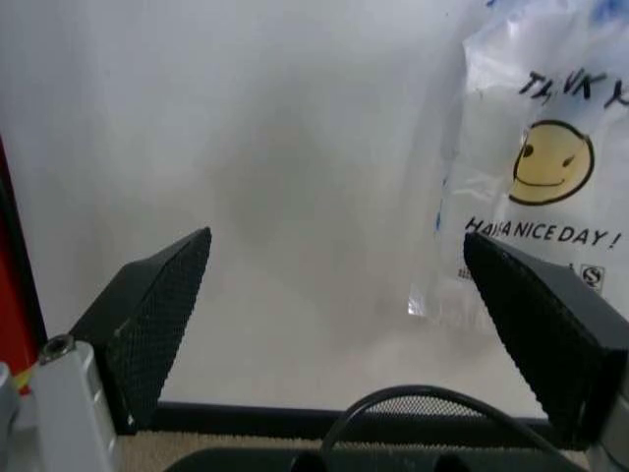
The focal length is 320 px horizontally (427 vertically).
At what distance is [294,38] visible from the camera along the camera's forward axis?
0.435 meters

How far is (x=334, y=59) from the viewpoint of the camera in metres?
0.441

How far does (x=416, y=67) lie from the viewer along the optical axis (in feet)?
1.453

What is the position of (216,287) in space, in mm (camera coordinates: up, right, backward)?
(-60, -159, -527)

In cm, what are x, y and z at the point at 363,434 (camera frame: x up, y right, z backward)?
(-26.9, 9.3, -58.7)

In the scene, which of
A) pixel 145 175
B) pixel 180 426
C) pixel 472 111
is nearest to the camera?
pixel 472 111

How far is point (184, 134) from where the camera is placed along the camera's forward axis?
18.37 inches

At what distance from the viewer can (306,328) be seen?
54.5 cm

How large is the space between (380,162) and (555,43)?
230 mm

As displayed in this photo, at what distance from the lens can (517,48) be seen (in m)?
0.388

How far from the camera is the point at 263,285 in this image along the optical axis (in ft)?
1.725

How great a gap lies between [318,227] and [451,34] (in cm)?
27.4

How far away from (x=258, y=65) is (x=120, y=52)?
19.4cm

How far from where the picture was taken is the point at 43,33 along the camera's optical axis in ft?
1.429

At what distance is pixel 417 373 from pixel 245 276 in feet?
1.069

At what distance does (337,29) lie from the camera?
0.432 m

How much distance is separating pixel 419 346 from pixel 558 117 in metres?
0.322

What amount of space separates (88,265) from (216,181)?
0.246 meters

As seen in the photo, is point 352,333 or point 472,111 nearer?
point 472,111

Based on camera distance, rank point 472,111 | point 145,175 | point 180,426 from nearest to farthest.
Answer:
point 472,111
point 145,175
point 180,426

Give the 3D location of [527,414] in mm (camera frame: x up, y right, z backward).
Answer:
(-240, 392, -581)

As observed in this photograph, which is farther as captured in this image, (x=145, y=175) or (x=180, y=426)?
(x=180, y=426)

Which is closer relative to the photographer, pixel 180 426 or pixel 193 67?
pixel 193 67
